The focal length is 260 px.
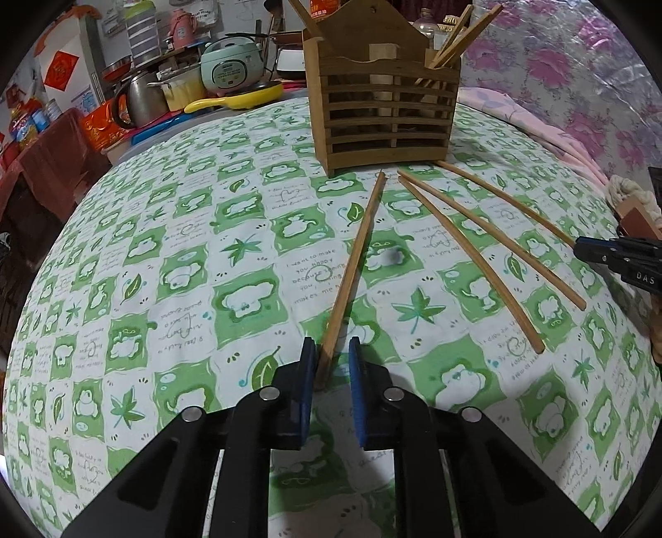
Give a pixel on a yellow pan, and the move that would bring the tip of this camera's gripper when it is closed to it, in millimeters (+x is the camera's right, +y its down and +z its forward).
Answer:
(244, 97), offset (-207, -470, 330)

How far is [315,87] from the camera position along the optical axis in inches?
7.12

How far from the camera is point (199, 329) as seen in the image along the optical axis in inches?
5.35

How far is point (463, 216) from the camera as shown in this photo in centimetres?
19.4

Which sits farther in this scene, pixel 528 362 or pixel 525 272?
pixel 525 272

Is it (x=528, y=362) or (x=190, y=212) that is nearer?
(x=528, y=362)

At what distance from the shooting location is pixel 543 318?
13.1cm

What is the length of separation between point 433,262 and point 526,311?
3.03 inches

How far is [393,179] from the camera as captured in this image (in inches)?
8.96

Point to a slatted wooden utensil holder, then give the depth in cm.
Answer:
(387, 106), 18.9 cm

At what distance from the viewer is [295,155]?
26.8cm

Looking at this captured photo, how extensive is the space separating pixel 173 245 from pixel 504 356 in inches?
9.98

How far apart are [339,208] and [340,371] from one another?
0.427 ft

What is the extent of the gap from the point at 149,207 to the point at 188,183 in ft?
0.18

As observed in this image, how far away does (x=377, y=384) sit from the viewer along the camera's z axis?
8.8cm

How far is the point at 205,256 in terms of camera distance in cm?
17.3

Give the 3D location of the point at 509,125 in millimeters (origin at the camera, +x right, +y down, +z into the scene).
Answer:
(410, -361, 396)

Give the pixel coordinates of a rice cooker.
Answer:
(232, 62)

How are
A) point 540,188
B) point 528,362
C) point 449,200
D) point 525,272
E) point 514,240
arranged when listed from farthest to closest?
point 540,188
point 449,200
point 514,240
point 525,272
point 528,362

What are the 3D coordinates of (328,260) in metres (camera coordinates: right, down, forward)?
(-0.002, -0.014, 0.167)
